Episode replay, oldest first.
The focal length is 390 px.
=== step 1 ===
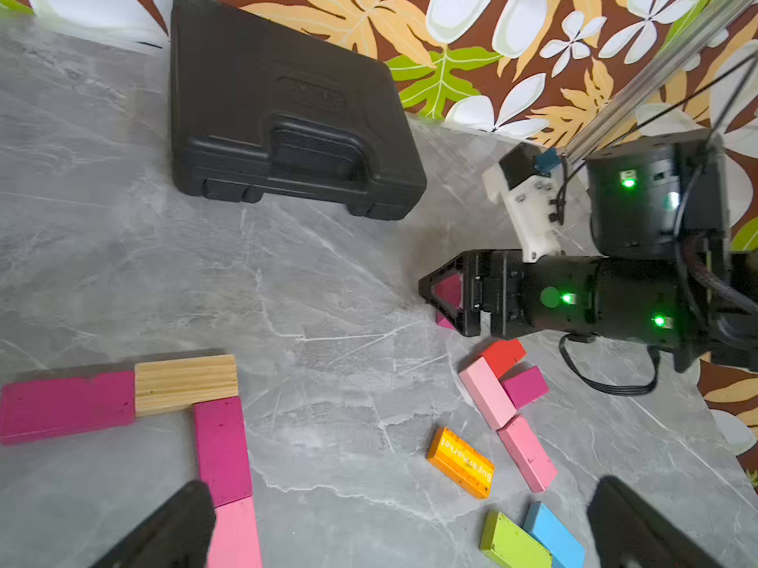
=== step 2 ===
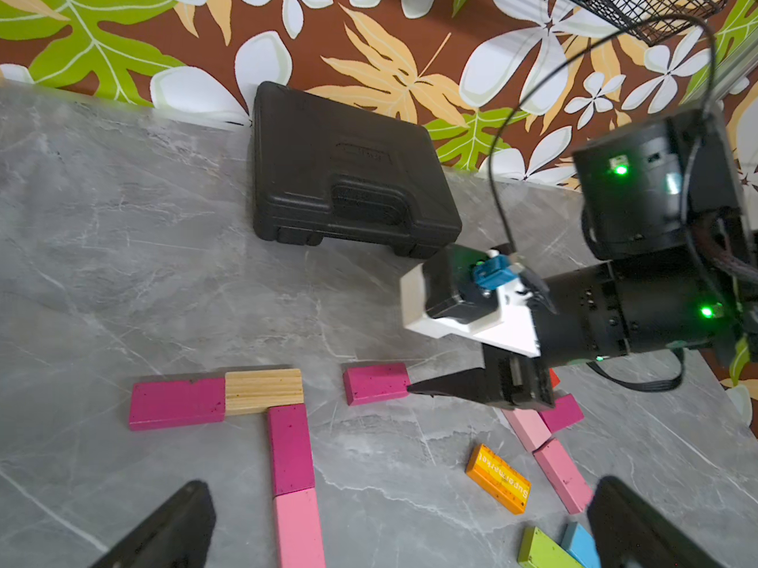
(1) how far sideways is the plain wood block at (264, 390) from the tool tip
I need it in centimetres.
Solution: left 10.9
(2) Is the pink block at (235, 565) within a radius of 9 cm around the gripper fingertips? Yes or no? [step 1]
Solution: No.
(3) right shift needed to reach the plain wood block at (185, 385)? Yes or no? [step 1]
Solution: No.
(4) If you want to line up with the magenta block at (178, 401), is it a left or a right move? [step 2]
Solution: left
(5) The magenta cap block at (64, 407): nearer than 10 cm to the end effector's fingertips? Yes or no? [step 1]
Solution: No.
